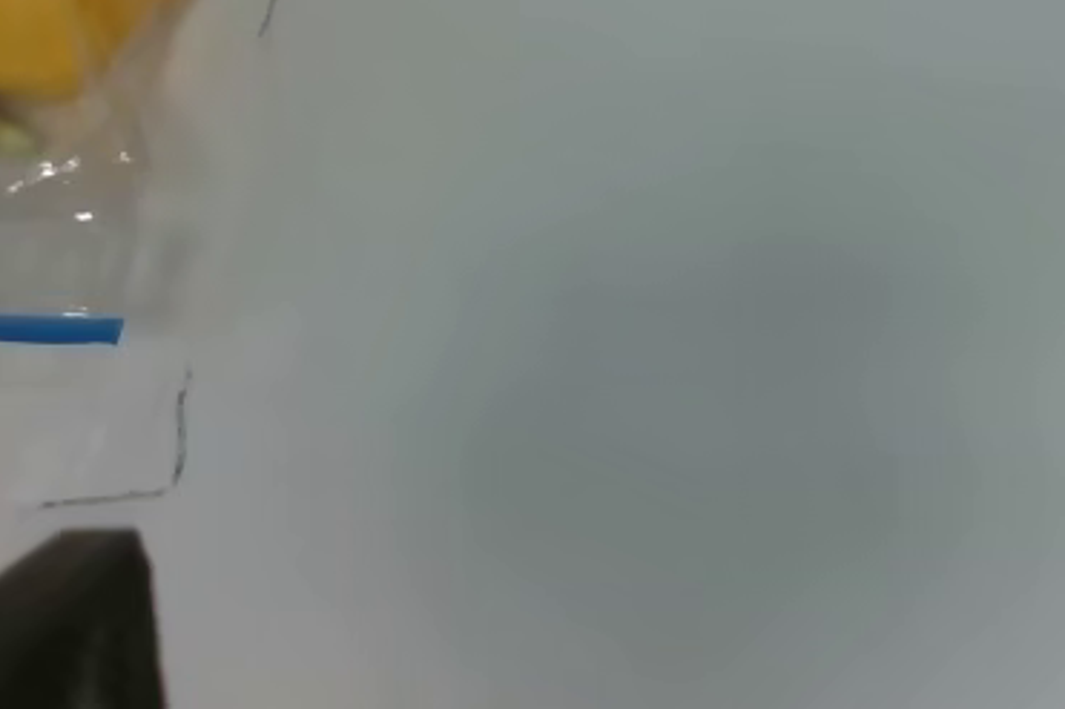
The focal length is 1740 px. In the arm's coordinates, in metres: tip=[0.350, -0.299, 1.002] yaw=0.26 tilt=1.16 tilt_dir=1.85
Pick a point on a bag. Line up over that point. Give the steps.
Bag: pixel (44, 202)
Spot straight below the gripper: below the picture
Gap right in the picture: about -0.190 m
Gap up in the picture: about 0.292 m
Picture right, in the arm's axes = (cos(yaw), sin(yaw)) = (cos(0.26), sin(0.26)) = (0.966, 0.257)
Picture up, in the arm's axes = (-sin(yaw), cos(yaw)) = (-0.257, 0.966)
Move = gap right * picture right + gap up * picture up = -0.190 * (0.966, 0.257) + 0.292 * (-0.257, 0.966) = (-0.259, 0.233) m
Target = tip + move = (0.350, -0.299) + (-0.259, 0.233) = (0.091, -0.066) m
Length of the move = sqrt((-0.259)^2 + 0.233^2) = 0.348 m
Lined up to begin with (within 0.02 m)? 0.348 >= 0.02, so no
